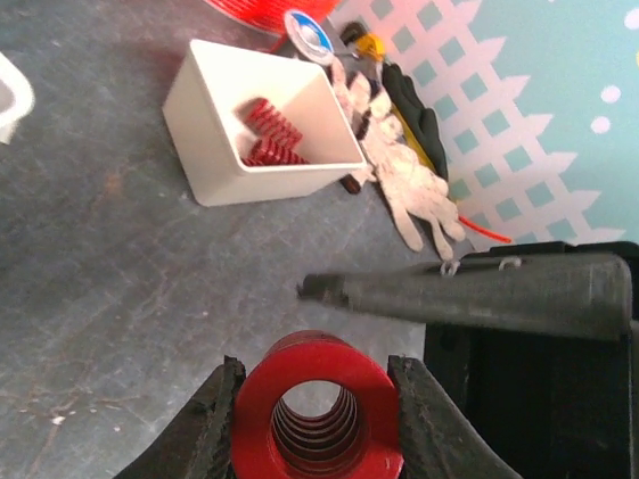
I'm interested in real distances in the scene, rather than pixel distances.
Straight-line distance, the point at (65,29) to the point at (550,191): 0.612 meters.
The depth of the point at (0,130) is 0.205 meters.
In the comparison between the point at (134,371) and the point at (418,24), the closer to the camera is the point at (134,371).
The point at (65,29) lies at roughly 0.349 meters from the camera.
